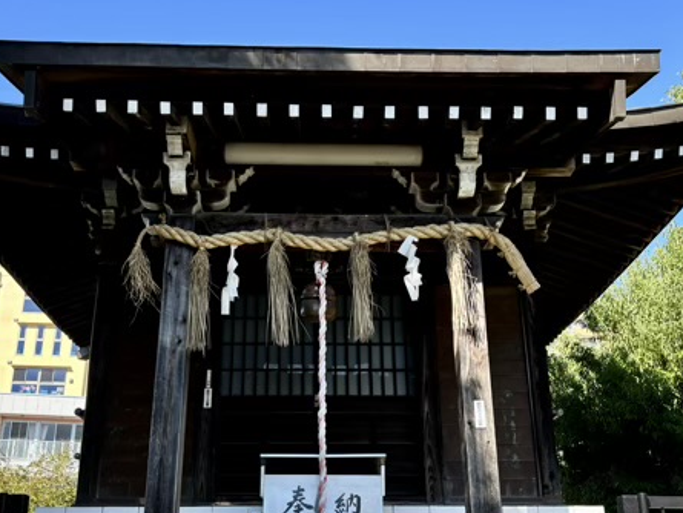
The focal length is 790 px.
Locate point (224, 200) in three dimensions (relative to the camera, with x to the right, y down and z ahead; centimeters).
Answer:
(-84, -40, 568)

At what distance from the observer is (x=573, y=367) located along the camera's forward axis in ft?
57.5

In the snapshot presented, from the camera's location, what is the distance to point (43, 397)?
36.6 meters

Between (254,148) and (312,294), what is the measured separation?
51.4 inches

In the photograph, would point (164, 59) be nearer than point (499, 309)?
Yes

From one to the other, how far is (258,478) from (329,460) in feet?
2.57

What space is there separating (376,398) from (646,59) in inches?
157

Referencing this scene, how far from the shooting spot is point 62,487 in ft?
64.1

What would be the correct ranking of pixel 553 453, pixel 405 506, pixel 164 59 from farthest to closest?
1. pixel 553 453
2. pixel 405 506
3. pixel 164 59

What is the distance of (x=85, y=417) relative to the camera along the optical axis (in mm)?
7169

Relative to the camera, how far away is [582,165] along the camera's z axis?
238 inches

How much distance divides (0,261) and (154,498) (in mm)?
4215

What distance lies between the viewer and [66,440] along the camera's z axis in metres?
34.9

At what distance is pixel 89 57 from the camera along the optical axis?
4989mm

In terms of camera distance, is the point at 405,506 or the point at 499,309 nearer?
the point at 405,506

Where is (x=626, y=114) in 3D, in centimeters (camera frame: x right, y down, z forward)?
(200, -99, 564)

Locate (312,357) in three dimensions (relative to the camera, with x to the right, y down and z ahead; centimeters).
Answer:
(-29, 100, 778)

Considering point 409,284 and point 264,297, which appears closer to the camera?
point 409,284

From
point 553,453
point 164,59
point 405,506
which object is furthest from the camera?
point 553,453

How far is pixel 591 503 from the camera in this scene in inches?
576

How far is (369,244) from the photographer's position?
5618 millimetres

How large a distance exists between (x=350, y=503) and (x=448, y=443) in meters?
1.56

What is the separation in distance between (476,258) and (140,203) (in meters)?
2.51
